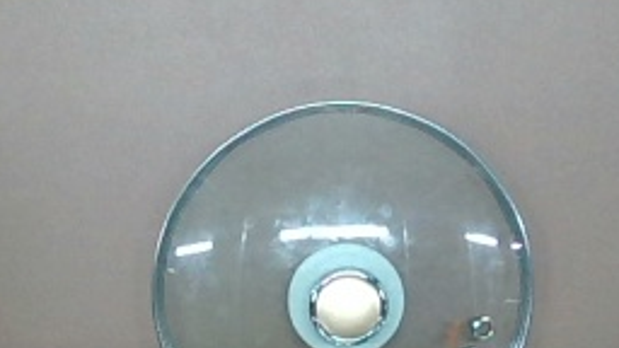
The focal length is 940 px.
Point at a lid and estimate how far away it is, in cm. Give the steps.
Location: (342, 288)
Endpoints: (153, 288), (530, 288)
Span in the image = 530 - 153 = 377 px
Real span ≈ 23.8 cm
Depth = focal length · real span / span in the image = 940 · 23.8 / 377 = 59.3 cm
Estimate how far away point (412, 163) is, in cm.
57.9
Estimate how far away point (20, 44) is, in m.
0.574
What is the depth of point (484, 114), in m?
0.574
